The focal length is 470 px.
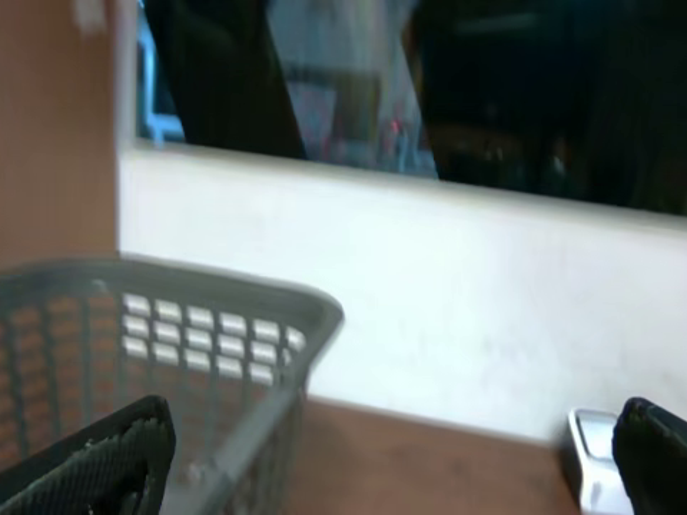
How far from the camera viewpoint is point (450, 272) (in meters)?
0.69

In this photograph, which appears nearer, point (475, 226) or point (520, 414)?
point (475, 226)

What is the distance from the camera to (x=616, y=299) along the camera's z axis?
0.65 m

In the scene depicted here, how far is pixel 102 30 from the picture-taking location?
0.68 meters

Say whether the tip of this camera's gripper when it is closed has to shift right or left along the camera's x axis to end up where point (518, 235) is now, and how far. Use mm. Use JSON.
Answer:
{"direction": "right", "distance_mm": 247}

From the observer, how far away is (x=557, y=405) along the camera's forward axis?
69.9cm

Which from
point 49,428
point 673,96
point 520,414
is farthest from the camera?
point 520,414

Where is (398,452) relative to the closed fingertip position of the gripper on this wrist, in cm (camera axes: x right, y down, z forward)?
(7.2, 24.8, 57.0)

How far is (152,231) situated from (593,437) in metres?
0.73

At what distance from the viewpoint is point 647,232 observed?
616 mm

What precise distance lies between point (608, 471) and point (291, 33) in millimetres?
744

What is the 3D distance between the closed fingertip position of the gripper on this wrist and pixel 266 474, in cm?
29.8

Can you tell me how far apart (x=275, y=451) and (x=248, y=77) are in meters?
0.56

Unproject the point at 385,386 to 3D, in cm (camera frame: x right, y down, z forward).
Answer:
(7.1, 21.1, 75.6)

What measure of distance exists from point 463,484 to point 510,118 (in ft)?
1.69

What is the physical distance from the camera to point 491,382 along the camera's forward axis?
0.71 metres

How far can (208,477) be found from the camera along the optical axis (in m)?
0.23

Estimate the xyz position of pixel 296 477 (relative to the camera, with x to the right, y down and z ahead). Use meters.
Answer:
(-0.058, 0.282, 0.604)

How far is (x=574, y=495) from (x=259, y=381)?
0.45 m

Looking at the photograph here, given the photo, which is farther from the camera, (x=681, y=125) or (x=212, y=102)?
(x=212, y=102)

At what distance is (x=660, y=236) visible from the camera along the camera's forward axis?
613mm

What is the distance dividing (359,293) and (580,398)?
0.38m

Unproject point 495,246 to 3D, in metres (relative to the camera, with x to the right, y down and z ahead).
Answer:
(0.225, -0.016, 0.666)

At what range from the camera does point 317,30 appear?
68.3 cm

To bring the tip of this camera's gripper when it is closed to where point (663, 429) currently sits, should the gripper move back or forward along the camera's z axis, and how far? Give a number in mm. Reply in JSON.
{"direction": "back", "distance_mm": 21}

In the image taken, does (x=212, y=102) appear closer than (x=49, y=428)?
No

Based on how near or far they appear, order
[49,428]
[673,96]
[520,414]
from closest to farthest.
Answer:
[49,428]
[673,96]
[520,414]
